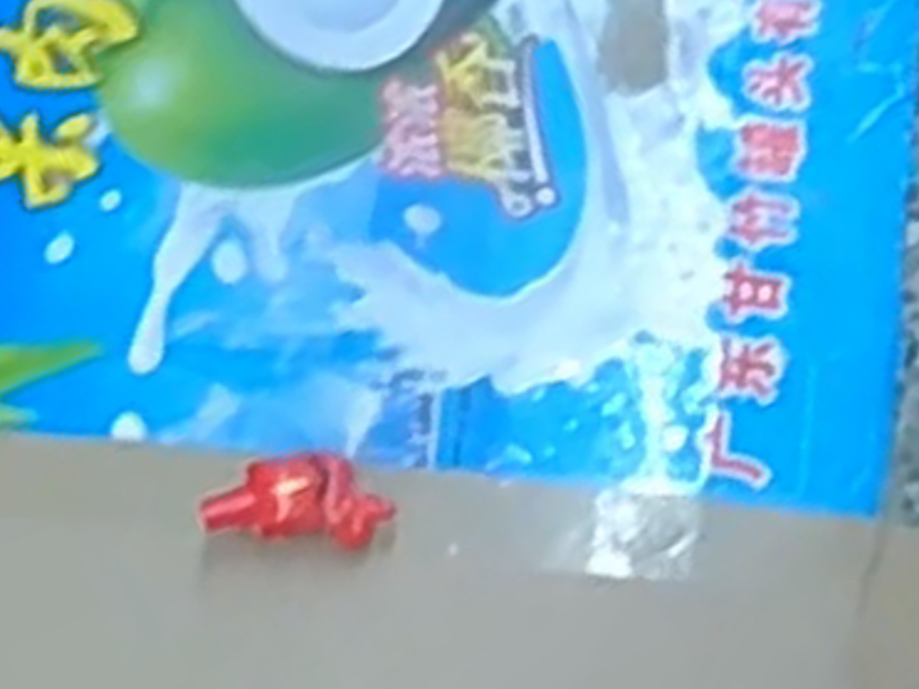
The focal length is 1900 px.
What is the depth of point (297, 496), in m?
0.386
